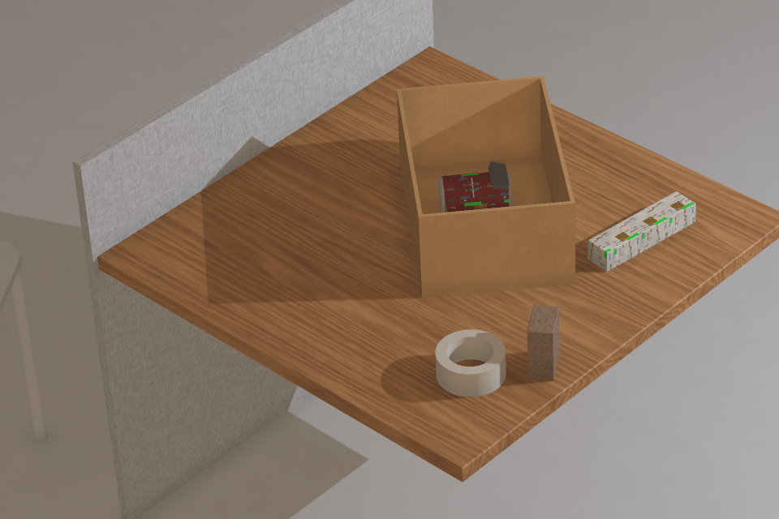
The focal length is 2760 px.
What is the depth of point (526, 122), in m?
4.893
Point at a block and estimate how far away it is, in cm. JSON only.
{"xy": [498, 176], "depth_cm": 477.3}
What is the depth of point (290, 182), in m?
4.915
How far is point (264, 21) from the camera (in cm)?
649.6
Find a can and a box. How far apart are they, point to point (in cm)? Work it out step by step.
Can: at (471, 193), depth ≈ 477.4 cm
Box: at (543, 342), depth ≈ 440.5 cm
Offset in the image plane ≈ 26.8 cm
Depth offset = 477.4 − 440.5 = 36.9 cm
Distance = √(offset in the image plane² + depth offset²) = √(26.8² + 36.9²) = 45.6 cm
